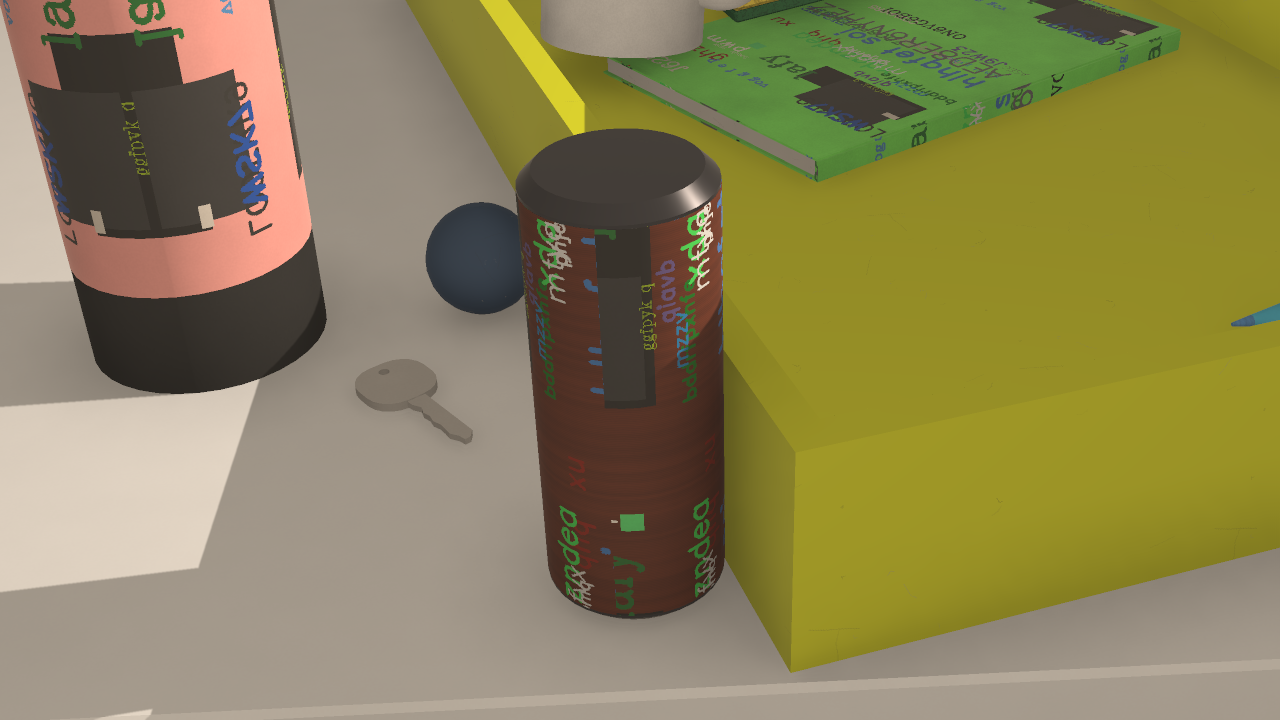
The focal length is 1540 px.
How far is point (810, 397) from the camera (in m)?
0.534
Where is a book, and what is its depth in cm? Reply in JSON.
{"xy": [887, 71], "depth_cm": 75.4}
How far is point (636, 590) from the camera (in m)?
0.434
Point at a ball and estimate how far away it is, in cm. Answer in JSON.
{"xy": [476, 258], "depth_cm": 56.8}
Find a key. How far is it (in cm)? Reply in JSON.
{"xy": [408, 392], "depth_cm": 54.5}
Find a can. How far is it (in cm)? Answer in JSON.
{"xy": [627, 366], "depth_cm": 39.4}
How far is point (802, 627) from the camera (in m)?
0.417
